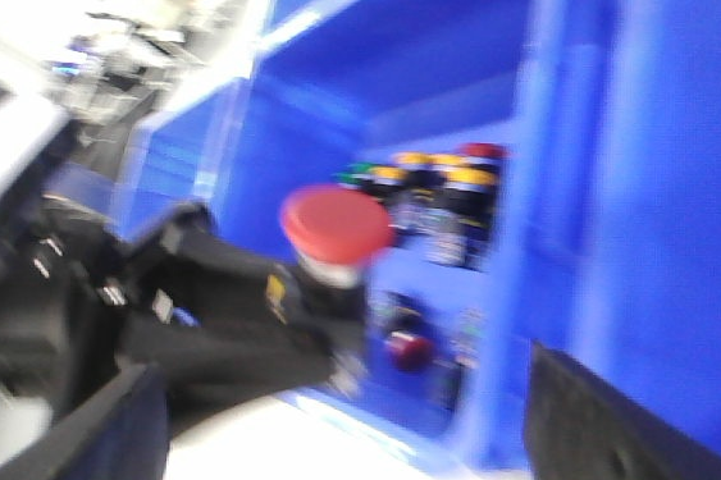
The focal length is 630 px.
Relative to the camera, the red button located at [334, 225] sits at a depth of 0.207 meters.
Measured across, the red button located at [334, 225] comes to 0.036 meters.
